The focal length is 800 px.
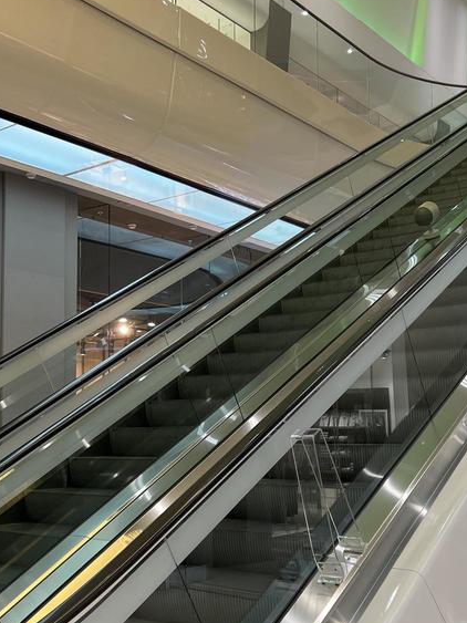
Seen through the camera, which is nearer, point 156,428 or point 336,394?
point 336,394

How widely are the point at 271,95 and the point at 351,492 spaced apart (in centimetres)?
604

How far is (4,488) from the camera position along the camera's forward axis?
354cm

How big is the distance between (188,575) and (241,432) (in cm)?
65

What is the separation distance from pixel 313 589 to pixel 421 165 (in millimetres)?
4342

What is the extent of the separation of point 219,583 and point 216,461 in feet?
1.29

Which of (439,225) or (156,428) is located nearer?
(156,428)

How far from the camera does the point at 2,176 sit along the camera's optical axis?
27.2ft

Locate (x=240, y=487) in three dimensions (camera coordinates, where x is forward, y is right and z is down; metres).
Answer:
(2.72, 0.02, 0.60)

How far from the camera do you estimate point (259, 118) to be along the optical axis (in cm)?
815

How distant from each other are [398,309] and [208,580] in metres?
1.72

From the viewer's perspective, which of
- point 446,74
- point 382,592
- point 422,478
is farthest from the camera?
point 446,74

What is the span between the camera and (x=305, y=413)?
3.11m

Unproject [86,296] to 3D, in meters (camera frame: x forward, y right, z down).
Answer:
(9.45, -1.69, -0.17)

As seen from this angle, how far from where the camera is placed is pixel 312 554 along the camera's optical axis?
2687 mm

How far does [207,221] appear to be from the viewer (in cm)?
1030

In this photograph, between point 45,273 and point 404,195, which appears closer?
point 404,195

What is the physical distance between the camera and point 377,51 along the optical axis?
1306 centimetres

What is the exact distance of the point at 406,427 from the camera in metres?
3.40

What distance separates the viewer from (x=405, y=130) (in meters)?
8.02

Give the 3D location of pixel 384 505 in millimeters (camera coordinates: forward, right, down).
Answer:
(3007, 578, 741)

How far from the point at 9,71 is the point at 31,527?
3.89 metres

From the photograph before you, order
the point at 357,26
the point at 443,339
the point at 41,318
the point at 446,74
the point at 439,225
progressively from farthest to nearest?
1. the point at 446,74
2. the point at 357,26
3. the point at 41,318
4. the point at 439,225
5. the point at 443,339
